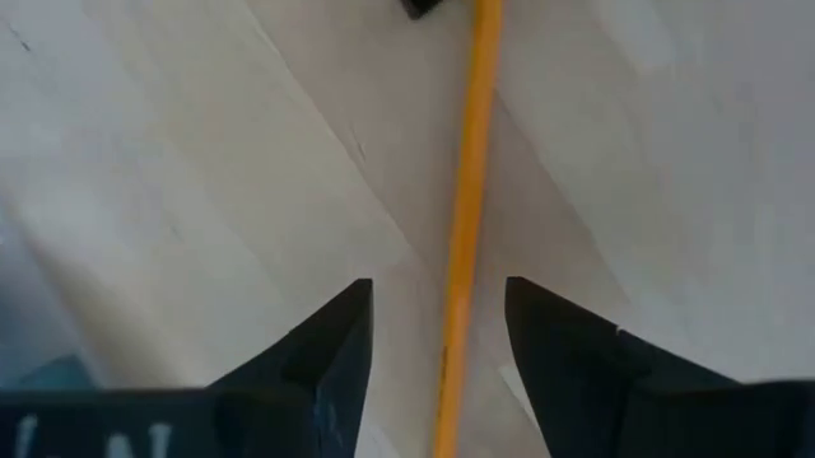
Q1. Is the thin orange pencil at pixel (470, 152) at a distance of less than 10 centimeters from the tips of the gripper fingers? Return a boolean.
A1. true

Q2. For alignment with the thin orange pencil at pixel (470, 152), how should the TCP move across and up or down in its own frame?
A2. 1.0 centimeters to the right, then 3.4 centimeters up

